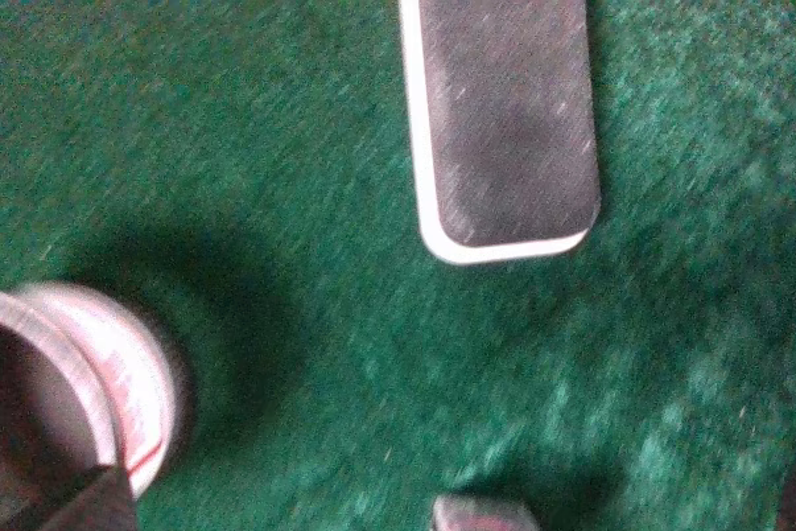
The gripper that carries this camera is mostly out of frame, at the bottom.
to reach the board eraser at (x=497, y=71) do the jaws go right? Format: JSON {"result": true}
How long is a straight line from the fingertips to the small red-and-grey can at (x=95, y=392) (cm)? Format: JSON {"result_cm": 11.8}
how far do I still have to push forward to be even with the board eraser at (x=497, y=71)
Give it in cm. Format: JSON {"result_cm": 16.7}
